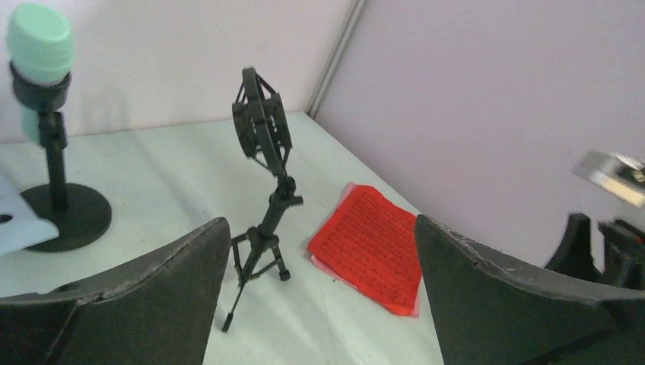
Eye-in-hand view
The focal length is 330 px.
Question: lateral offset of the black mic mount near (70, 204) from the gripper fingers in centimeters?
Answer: Left: 33.5 cm

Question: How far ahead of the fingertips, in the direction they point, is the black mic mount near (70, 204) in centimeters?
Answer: About 17.2 cm

